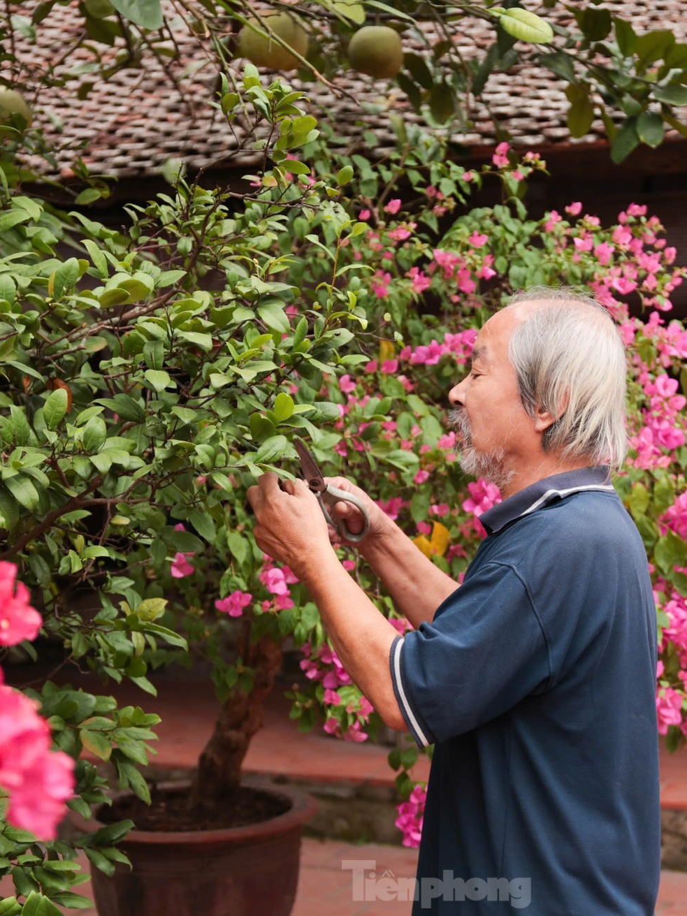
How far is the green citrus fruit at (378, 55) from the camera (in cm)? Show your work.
Opposite edges: (347, 52), (403, 52)
Real span ≈ 14.1 cm
Apparent span = 403 − 347 = 56 px
Focal length ≈ 1340 px
Depth = focal length × real span ÷ apparent span = 1340 × 14.1 ÷ 56 = 337.4 cm
